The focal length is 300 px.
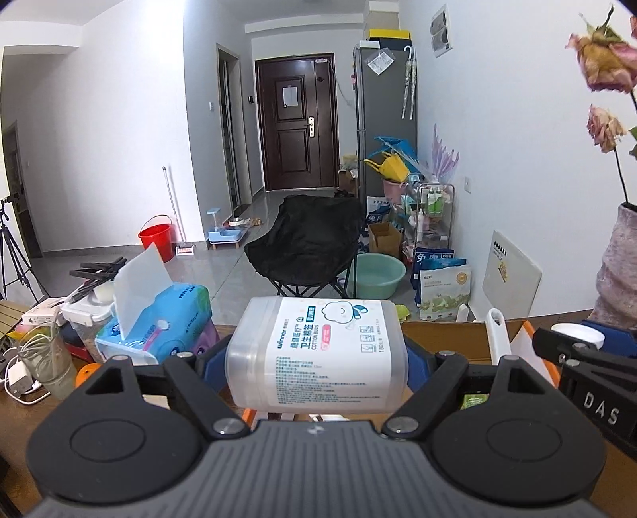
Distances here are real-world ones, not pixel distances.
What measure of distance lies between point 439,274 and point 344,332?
1.50 meters

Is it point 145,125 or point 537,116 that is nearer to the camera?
point 537,116

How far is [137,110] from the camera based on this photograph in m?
2.03

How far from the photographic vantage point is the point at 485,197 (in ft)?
4.27

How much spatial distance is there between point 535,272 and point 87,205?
146.97 inches

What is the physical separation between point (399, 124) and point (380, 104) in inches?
9.98

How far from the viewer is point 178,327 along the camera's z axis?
0.30 metres

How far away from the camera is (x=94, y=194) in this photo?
2.42 m

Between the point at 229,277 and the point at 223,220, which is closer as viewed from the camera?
the point at 229,277

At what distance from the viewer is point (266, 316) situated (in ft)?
0.43

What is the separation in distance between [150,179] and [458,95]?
254.9cm

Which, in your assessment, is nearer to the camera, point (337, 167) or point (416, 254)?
point (416, 254)

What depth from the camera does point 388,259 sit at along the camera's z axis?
74.87 inches

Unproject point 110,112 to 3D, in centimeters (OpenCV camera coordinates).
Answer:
(-194.4, -144.0, 202.2)

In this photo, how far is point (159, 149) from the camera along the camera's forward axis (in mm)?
2200

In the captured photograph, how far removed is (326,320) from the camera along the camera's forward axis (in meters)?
0.13

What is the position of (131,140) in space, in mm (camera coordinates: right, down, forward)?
(-1693, -1146, 2159)

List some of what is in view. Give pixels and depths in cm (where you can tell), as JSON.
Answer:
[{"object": "red plastic bucket", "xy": [155, 235]}, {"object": "black folding fabric chair", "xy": [306, 235], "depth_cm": 159.9}, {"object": "dark brown panelled door", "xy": [296, 119], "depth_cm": 401.8}, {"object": "glossy grey tiled floor", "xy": [223, 274], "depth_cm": 221.1}, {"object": "tall grey fridge", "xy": [384, 119], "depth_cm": 245.7}]
